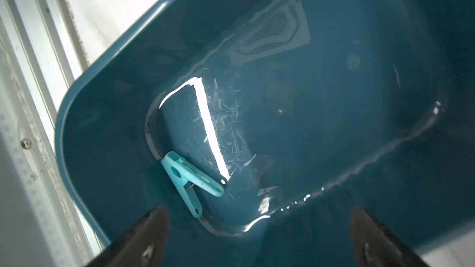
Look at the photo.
(1) Say the depth of the light blue clothespin. Measure in mm. Tell me briefly.
Solution: Looks like 161 mm.
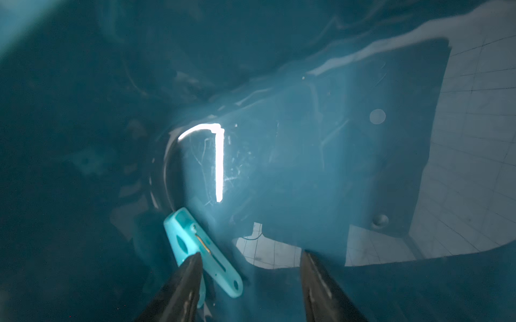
(2) Say the depth of the light blue clothespin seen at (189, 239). Measure in mm. Tell me briefly.
Solution: Looks like 93 mm.
